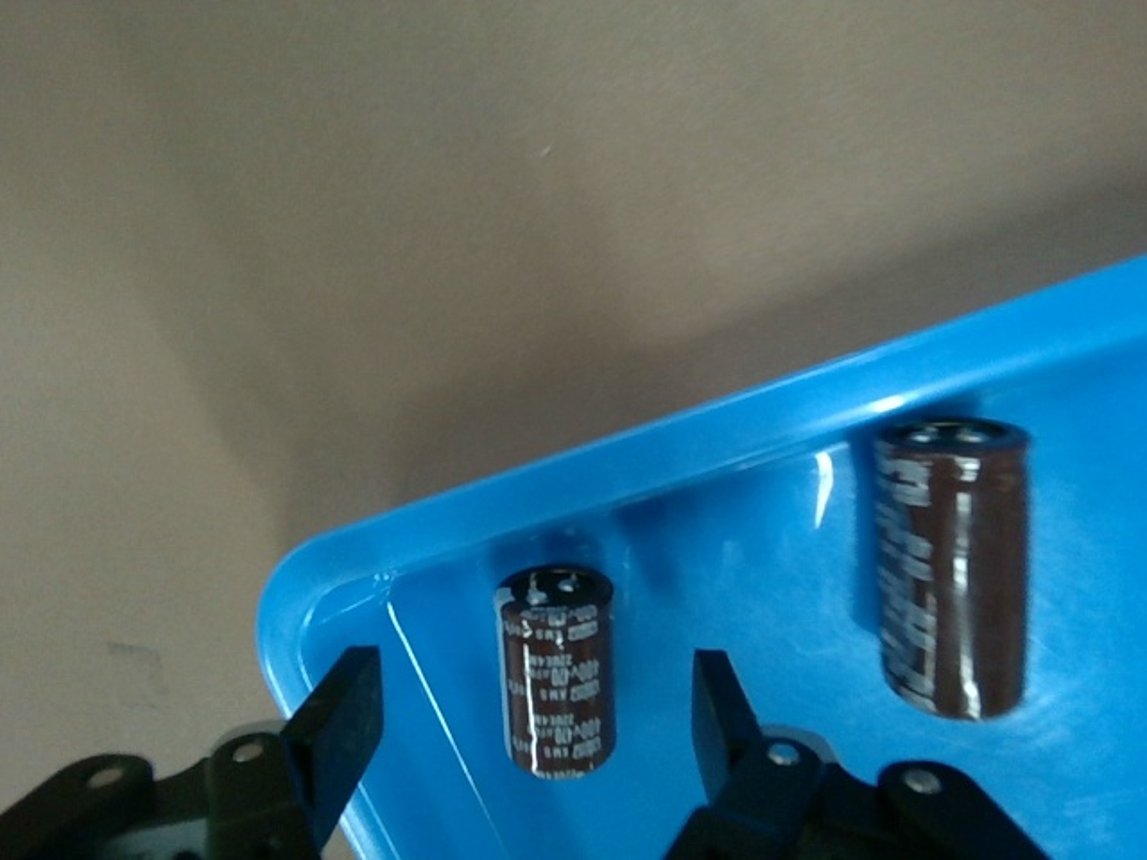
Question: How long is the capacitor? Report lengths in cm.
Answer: 5.3 cm

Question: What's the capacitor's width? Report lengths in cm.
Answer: 2.7 cm

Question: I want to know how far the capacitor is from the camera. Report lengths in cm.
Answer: 16.6 cm

